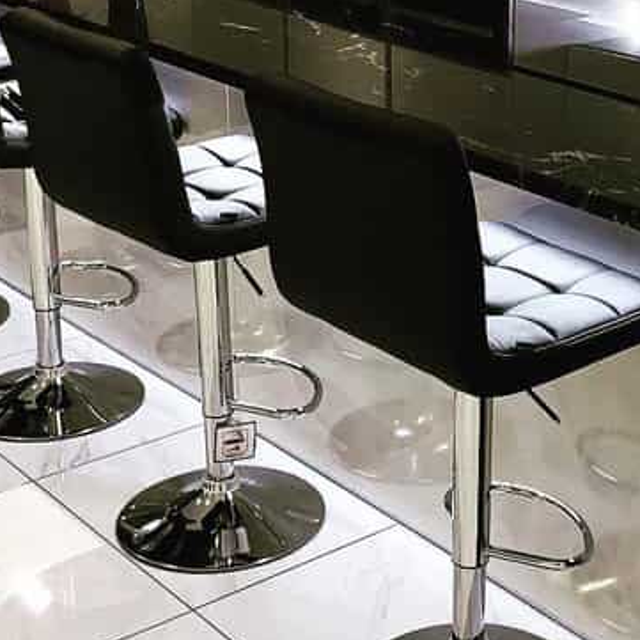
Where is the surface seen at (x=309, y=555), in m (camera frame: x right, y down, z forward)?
(-0.02, 0.46, 3.32)

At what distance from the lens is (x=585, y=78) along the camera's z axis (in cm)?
282

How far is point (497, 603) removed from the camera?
3.14 metres

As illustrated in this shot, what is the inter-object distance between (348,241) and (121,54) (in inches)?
23.0

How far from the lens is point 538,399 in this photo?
2.75 m

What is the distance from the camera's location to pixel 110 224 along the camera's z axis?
118 inches

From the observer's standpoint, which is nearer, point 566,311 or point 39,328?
point 566,311

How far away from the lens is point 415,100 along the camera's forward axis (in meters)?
2.67

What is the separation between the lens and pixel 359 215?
2.35 m

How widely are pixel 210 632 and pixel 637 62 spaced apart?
128 centimetres

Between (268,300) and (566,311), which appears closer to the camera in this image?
(566,311)

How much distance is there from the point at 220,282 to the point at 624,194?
1158mm

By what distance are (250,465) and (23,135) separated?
85 cm

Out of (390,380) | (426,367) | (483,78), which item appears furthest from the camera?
(390,380)

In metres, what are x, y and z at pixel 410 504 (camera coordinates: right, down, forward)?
(0.18, 0.37, 3.40)

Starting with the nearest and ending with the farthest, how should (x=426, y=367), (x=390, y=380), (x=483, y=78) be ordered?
(x=426, y=367) → (x=483, y=78) → (x=390, y=380)

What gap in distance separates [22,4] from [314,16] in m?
0.62

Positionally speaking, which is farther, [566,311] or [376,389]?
[376,389]

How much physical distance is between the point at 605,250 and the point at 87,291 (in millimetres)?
1883

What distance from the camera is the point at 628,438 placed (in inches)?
108

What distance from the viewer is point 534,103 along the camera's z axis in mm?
2665

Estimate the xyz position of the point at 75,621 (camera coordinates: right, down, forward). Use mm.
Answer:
(-443, 545, 3148)

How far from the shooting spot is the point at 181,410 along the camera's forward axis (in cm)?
398
